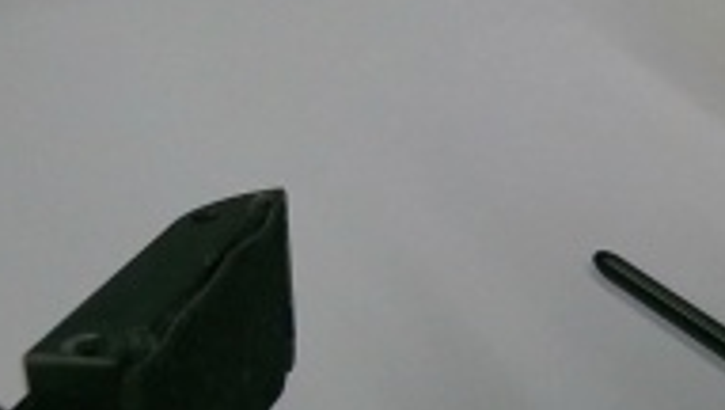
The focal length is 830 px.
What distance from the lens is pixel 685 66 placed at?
0.759ft

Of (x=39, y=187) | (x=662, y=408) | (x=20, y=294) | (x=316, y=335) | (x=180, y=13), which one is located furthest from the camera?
(x=180, y=13)

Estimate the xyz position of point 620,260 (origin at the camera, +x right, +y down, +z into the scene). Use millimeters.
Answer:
(61, 13, 188)

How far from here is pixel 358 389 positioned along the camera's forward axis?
0.18 meters

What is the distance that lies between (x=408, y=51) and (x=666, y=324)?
11.9cm

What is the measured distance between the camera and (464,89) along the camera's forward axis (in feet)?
0.79

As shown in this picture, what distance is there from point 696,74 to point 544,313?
9.4cm

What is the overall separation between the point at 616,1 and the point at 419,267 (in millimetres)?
118

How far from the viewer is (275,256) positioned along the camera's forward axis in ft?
0.31

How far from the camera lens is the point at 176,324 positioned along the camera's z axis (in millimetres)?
73

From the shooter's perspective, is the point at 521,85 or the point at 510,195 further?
the point at 521,85

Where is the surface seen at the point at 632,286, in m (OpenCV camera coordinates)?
(0.062, 0.019, 0.184)

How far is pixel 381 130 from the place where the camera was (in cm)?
23.4

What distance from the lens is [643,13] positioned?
0.25m

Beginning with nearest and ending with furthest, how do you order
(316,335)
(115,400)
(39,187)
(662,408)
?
1. (115,400)
2. (662,408)
3. (316,335)
4. (39,187)

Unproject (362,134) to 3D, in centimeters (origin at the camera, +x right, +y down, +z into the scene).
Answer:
(0.1, -2.0, 23.4)

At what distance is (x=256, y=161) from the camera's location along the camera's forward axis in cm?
23.5

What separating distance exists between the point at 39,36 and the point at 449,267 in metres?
0.17

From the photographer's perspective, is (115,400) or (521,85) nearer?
(115,400)

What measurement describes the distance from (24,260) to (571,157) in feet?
0.46

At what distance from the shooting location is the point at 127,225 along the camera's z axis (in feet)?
0.75

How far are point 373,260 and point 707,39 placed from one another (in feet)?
0.41

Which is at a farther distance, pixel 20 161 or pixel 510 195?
pixel 20 161
